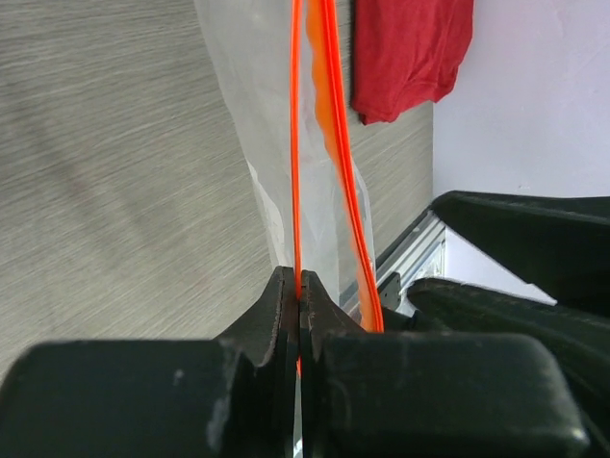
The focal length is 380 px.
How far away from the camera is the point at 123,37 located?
236mm

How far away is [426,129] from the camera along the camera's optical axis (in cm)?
61.4

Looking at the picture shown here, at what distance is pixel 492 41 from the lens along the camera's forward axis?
0.549 metres

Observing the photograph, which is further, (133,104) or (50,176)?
(133,104)

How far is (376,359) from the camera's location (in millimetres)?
33

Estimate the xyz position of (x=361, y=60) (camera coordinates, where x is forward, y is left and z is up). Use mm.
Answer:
(413, -62, 185)

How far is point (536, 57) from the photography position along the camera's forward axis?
1.720 feet

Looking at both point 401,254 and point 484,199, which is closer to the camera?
point 484,199

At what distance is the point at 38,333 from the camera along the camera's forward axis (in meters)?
0.232

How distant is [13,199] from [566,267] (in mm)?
275

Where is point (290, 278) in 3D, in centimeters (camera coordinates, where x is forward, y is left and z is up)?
(12.8, 0.5, -1.7)

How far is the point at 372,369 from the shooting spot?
0.032 m

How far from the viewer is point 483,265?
0.761 meters

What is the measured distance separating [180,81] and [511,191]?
57.0cm

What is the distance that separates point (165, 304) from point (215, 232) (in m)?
0.071

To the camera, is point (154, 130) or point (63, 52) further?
point (154, 130)

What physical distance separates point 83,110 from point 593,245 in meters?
0.268

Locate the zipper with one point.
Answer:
(296, 141)
